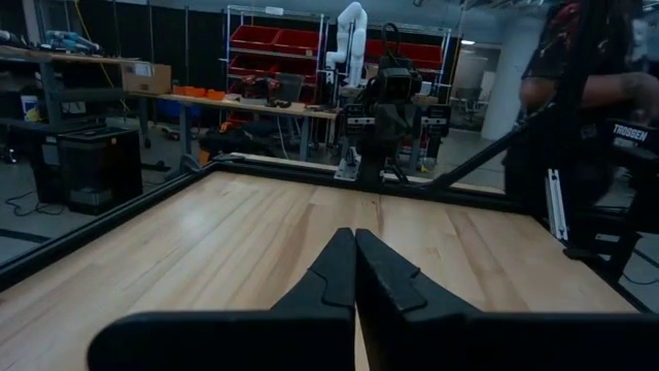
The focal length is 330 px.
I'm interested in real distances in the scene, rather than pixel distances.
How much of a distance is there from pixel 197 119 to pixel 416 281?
373.9cm

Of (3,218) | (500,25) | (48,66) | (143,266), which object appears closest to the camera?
(143,266)

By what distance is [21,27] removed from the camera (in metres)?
3.544

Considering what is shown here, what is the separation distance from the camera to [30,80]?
3.166 metres

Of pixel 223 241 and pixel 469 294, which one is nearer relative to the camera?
pixel 469 294

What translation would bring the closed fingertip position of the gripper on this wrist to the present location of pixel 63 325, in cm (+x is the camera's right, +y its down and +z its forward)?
(-26.7, 11.1, 20.6)

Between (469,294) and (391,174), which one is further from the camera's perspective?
(391,174)

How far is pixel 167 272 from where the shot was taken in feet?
1.346

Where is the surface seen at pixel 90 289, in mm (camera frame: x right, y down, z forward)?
(-269, 112, 367)

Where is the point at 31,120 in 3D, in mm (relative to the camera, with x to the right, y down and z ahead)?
(-2717, -620, 2982)

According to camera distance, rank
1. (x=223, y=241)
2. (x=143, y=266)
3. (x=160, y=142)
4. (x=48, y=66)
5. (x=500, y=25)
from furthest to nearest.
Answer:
(x=500, y=25) → (x=160, y=142) → (x=48, y=66) → (x=223, y=241) → (x=143, y=266)

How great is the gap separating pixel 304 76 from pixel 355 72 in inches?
39.52

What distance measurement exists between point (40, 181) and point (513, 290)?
3075 mm

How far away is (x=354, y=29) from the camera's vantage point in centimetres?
266.7

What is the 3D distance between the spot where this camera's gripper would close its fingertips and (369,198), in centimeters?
63.0

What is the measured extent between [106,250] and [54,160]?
2.616 m

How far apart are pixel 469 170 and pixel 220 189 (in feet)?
1.763

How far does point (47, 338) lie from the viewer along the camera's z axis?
0.983 ft

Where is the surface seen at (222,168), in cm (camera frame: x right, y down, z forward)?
(-26.6, -4.9, 81.2)

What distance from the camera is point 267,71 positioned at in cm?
393.3

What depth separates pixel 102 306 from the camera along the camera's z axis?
1.128 ft

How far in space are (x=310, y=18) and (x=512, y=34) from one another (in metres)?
2.699

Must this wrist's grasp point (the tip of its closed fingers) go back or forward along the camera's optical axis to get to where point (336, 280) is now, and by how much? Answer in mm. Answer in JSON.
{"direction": "back", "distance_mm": 39}

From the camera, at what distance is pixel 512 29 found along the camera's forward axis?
441.6cm

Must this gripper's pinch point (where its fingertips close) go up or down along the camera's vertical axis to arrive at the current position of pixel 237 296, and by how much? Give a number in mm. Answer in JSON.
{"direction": "down", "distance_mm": 105}

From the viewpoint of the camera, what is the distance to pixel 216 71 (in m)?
4.163

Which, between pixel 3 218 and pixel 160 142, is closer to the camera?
pixel 3 218
